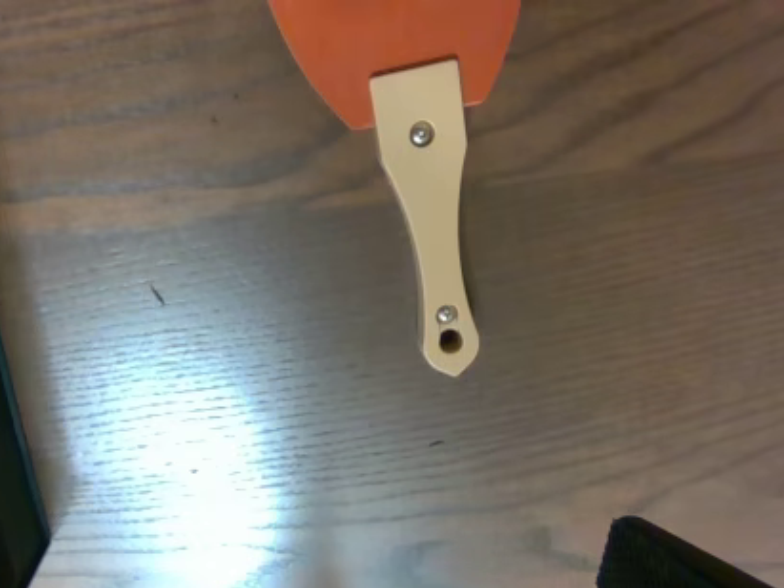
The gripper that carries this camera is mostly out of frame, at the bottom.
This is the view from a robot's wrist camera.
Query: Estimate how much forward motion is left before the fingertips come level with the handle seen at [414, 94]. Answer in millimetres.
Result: around 178 millimeters
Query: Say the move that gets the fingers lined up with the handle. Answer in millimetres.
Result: 41 millimeters to the right and 59 millimeters up
